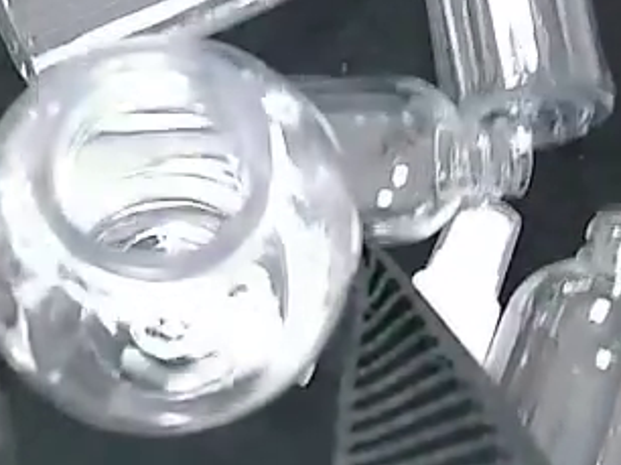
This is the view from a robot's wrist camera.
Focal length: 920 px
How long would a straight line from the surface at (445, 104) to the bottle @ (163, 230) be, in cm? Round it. Roughly 13 centimeters in a straight line.
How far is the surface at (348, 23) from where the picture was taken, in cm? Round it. Maybe 26 centimeters.
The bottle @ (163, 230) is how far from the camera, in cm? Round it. 12 centimeters, roughly.
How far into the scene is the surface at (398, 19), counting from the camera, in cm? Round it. Roughly 26 centimeters from the viewpoint.
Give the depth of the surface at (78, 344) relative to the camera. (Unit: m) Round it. It's roughly 0.12 meters from the lens.
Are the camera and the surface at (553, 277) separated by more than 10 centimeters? Yes.
